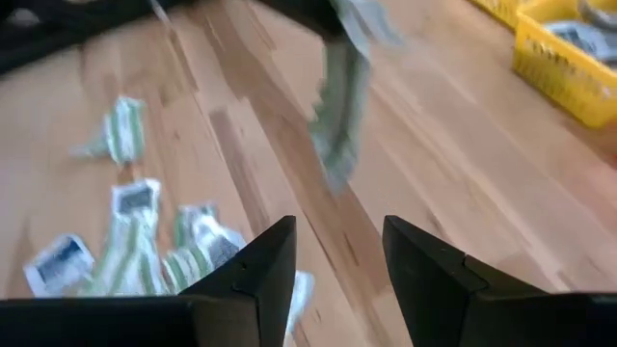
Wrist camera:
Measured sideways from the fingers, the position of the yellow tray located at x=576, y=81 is 187 millimeters right.
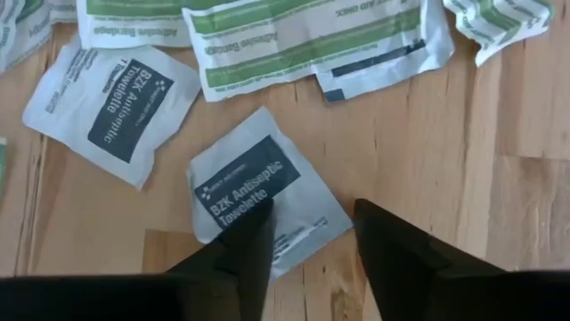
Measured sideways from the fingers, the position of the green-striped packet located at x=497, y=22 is 52 millimeters right.
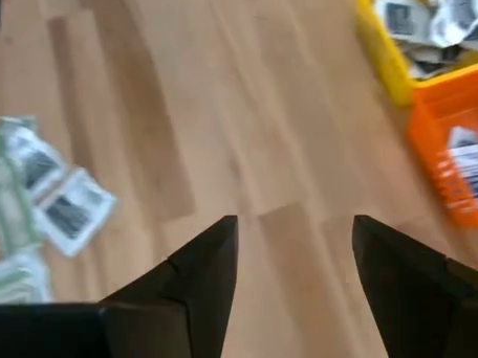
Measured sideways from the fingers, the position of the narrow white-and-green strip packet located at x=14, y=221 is 212 millimeters left.
